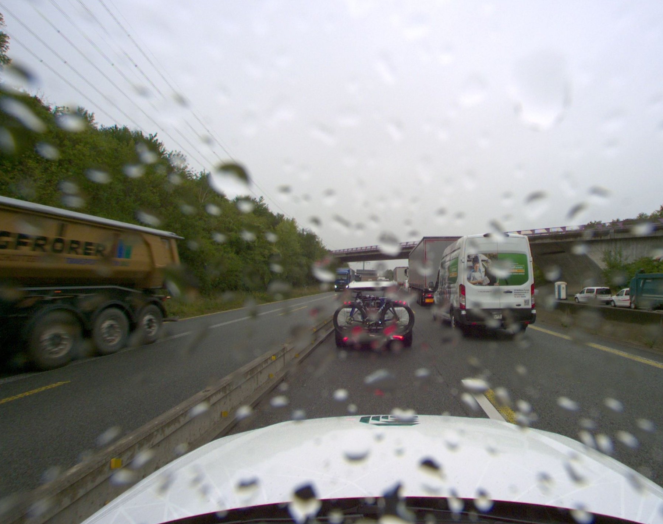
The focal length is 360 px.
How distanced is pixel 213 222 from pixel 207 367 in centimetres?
2686

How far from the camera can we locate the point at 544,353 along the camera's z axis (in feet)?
22.1

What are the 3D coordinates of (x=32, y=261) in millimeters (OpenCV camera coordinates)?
(-5016, 18, 6978)

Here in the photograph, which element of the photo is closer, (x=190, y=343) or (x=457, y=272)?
(x=457, y=272)

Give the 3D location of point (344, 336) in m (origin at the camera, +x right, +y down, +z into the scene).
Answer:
(0.31, 1.48, 7.15)

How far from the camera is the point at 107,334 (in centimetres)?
863

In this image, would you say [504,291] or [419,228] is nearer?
[504,291]

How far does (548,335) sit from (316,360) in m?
6.39

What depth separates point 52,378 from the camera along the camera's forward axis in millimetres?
6522

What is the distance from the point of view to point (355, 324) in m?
7.74

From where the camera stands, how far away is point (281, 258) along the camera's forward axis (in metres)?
40.1

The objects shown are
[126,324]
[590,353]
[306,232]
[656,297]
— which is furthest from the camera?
[306,232]

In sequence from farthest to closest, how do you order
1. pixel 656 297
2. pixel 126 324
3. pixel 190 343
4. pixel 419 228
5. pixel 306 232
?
pixel 306 232 → pixel 419 228 → pixel 656 297 → pixel 190 343 → pixel 126 324

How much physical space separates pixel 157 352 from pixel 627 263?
173ft

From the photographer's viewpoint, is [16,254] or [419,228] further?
[419,228]

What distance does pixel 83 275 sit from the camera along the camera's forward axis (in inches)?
330

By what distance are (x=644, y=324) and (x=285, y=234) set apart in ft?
154

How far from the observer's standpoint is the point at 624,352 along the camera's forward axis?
6.45 m

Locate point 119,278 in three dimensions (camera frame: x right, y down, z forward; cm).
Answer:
(-480, 41, 915)

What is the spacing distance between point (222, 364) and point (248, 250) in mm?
30833

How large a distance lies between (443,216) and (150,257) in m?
14.1

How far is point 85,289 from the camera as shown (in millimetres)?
8729

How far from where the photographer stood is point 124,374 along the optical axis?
658cm
